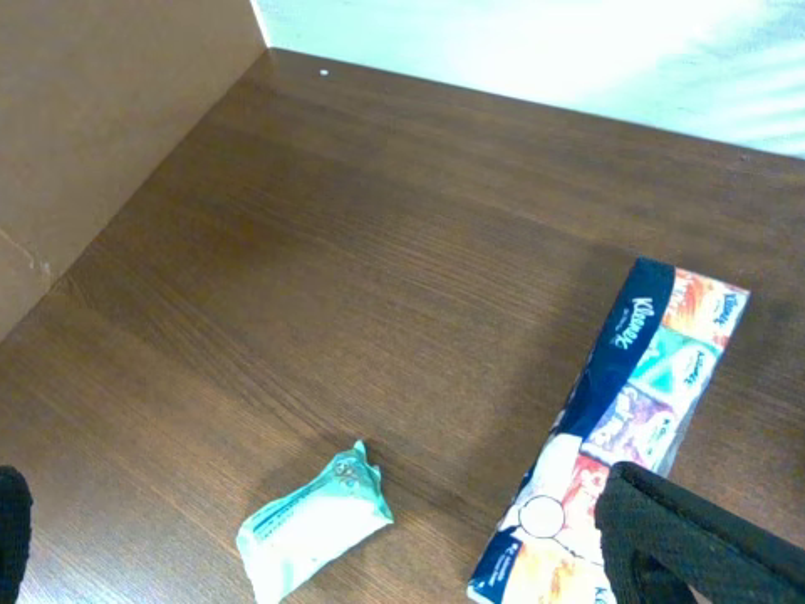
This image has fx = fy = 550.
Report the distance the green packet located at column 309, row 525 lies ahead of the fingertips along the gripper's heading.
7.7 in
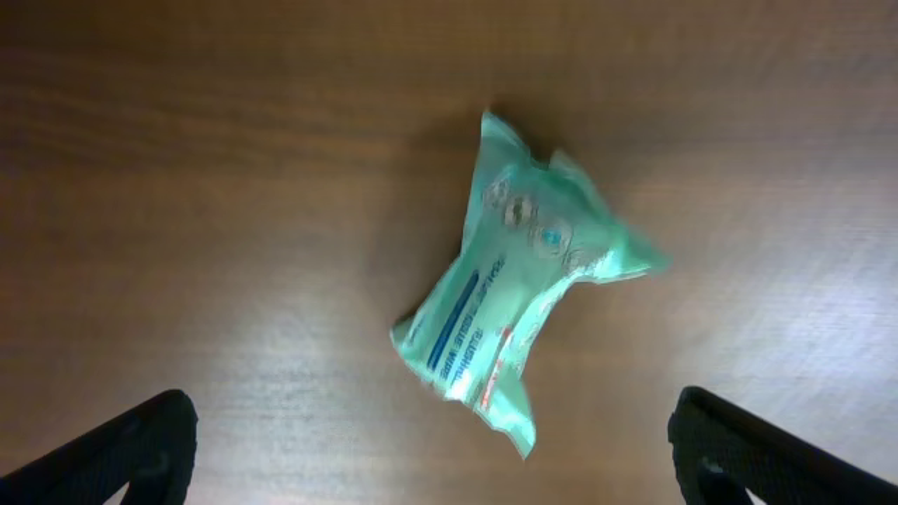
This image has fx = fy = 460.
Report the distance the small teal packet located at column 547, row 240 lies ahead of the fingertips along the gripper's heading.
2.7 in
